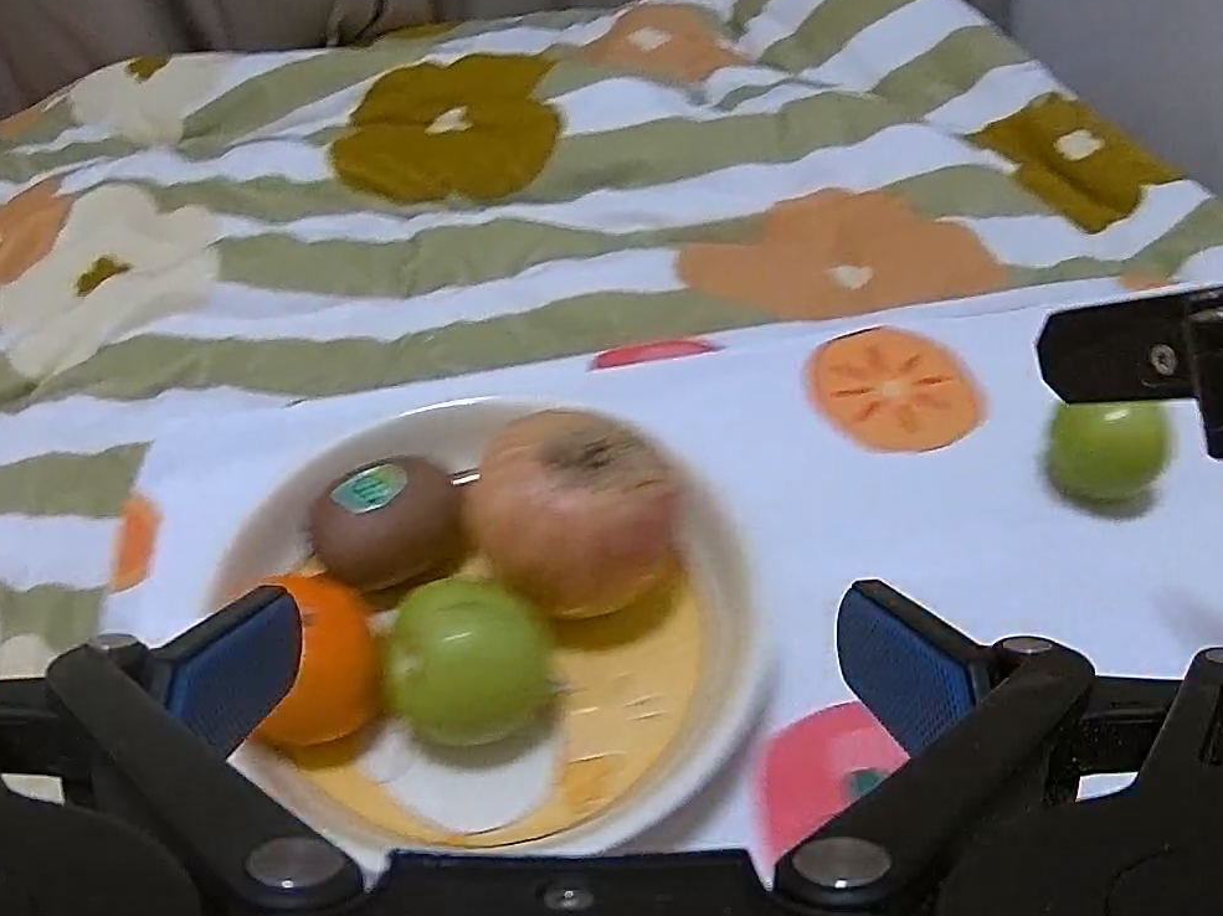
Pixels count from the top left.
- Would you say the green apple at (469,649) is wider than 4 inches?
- No.
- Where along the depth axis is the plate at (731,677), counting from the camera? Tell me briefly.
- Somewhere near 11.0 inches.
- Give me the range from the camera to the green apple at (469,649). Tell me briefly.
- 10.5 inches.
